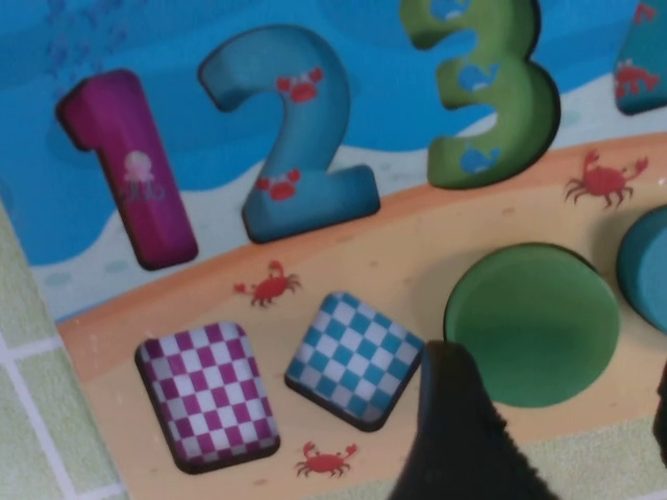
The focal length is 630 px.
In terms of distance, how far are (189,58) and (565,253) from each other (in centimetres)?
8.0

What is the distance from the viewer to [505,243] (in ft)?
0.412

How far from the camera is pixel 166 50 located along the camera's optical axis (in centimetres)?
11.7

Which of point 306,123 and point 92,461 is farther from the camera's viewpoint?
point 92,461

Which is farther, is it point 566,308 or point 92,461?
point 92,461

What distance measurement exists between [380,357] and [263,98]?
0.193 ft

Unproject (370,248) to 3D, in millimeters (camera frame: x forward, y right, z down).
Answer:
(127, 7, -2)

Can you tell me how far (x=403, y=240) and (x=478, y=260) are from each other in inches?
0.61

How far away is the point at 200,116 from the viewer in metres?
0.120

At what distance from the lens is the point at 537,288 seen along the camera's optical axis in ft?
0.399

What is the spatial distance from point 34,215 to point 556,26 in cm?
10.4

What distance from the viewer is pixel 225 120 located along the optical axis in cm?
12.0

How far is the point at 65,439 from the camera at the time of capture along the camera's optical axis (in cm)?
14.5

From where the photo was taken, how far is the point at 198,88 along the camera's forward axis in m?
0.119

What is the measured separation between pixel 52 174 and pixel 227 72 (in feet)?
0.128

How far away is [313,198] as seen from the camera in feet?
0.411

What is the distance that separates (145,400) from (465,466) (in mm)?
86

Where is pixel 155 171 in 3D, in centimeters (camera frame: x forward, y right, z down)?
(12.5, -3.5, -1.7)

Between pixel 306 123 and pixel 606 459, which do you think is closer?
pixel 306 123

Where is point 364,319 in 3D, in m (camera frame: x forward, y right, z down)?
(0.133, 0.006, 0.013)

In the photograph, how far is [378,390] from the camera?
0.450 feet
